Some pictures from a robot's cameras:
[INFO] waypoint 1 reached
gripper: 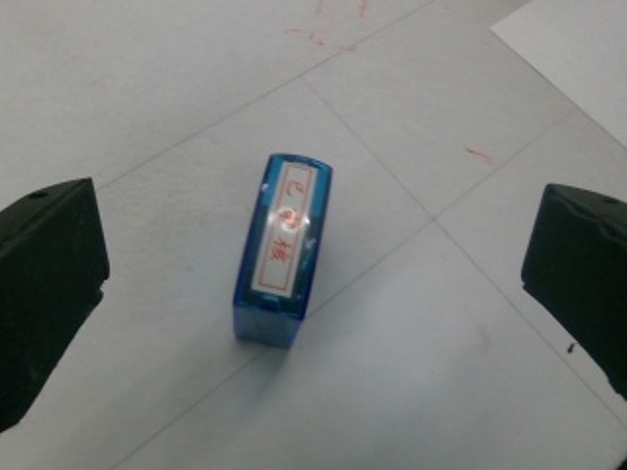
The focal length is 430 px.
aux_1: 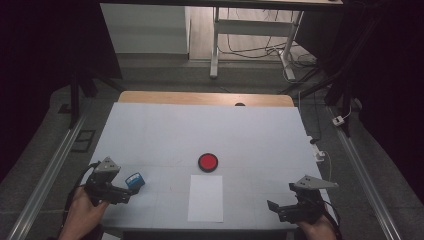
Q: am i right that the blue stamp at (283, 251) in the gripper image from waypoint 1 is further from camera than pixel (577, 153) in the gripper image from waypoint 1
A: No.
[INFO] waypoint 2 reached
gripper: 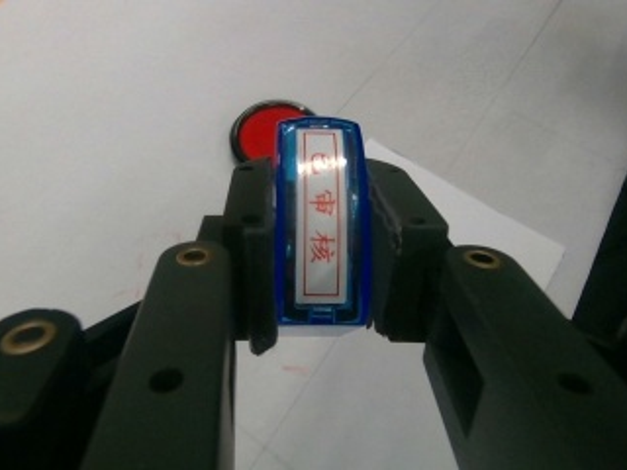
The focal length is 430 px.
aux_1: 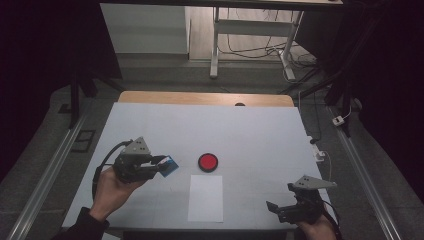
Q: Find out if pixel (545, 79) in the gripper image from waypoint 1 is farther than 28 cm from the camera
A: No.
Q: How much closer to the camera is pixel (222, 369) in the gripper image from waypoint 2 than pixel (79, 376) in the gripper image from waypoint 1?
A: 8.4 cm.
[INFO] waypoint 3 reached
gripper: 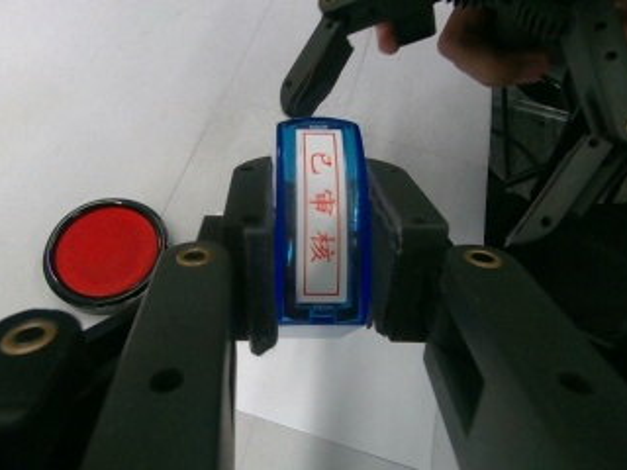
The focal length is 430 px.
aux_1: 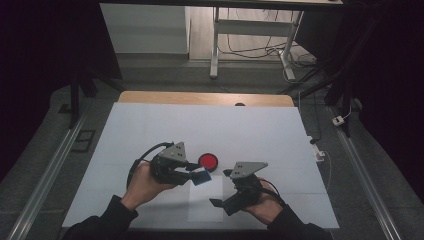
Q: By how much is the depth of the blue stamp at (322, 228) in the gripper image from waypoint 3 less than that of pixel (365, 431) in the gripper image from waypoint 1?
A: 4.5 cm.
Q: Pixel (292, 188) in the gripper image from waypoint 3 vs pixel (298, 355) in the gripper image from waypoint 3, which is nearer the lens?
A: Pixel (292, 188) in the gripper image from waypoint 3.
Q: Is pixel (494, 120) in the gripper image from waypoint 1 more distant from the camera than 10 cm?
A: Yes.
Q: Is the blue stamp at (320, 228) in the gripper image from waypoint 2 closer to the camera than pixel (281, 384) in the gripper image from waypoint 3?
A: Yes.
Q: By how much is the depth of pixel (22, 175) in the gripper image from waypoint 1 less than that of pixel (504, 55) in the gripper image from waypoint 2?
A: 21.0 cm.
